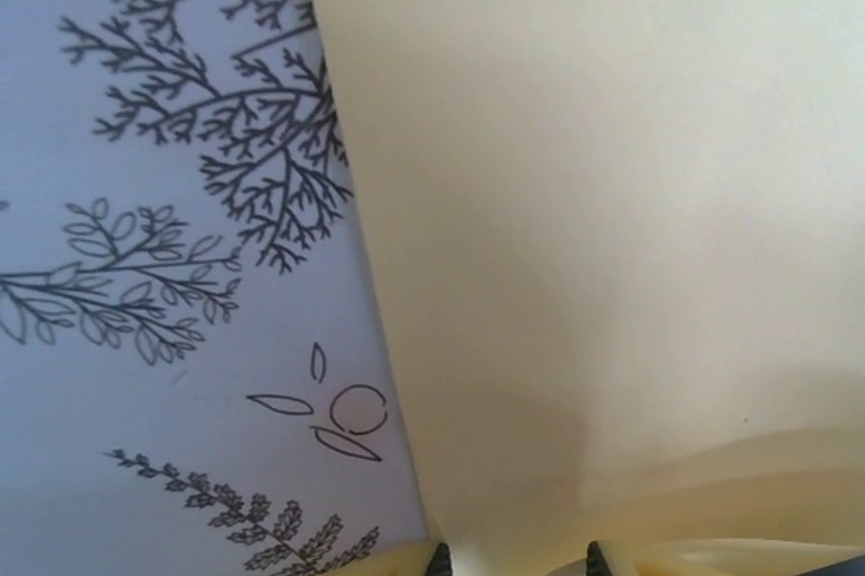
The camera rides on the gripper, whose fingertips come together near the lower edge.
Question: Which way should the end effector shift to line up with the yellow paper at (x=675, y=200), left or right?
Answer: Right

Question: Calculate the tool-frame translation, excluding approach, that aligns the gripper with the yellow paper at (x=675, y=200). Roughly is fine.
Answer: 1 inch to the right, 2 inches up

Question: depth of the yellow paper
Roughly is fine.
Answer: 3 inches

